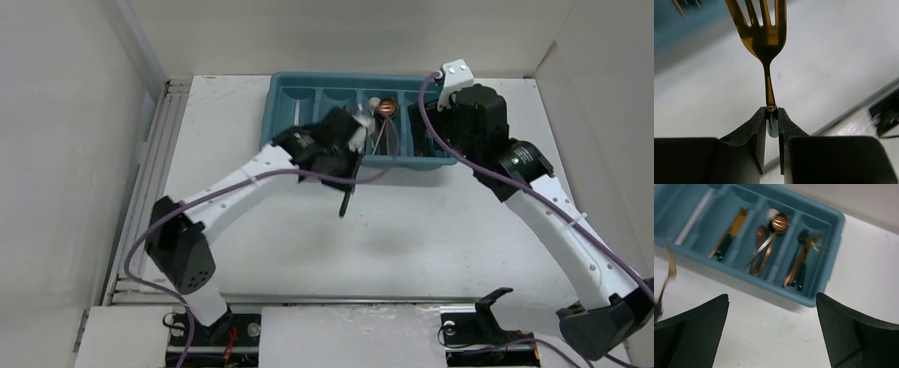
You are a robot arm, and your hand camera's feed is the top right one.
Along the viewing direction, how far away is pixel column 747, row 132?
Answer:
0.085 m
Next, the distance between pixel column 675, row 63 and pixel column 804, row 10.
Answer:
0.252 m
Is distance camera to pixel column 839, row 97 smaller than 0.7 m?
Answer:
yes
